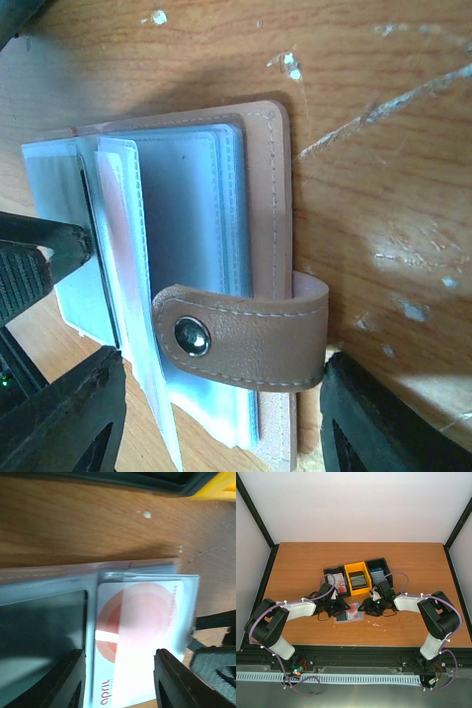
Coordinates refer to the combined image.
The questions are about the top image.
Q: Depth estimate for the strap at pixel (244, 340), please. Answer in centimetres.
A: 8.3 cm
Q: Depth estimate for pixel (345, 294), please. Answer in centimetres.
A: 8.9 cm
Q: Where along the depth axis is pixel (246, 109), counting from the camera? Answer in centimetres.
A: 8.9 cm
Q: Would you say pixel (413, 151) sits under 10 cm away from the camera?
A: Yes
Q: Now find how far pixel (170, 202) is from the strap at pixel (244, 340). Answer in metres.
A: 0.042 m
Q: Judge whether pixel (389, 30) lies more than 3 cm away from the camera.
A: Yes
